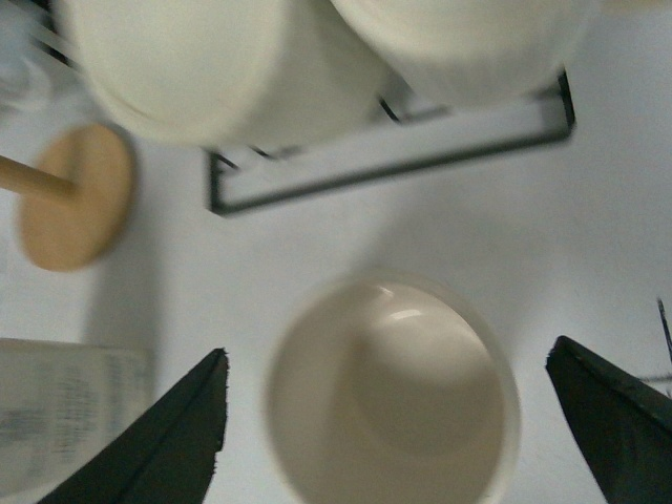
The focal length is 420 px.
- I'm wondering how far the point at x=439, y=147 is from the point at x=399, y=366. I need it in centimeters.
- Straight line: 12.2 centimeters.
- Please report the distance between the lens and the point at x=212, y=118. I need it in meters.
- Maybe 0.110 meters.
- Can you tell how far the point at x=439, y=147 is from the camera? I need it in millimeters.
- I'd say 233 millimeters.
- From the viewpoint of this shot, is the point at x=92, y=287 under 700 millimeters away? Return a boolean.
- True
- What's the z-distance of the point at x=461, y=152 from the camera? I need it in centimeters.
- Around 22.9 centimeters.
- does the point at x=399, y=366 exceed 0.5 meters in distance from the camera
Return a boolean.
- False
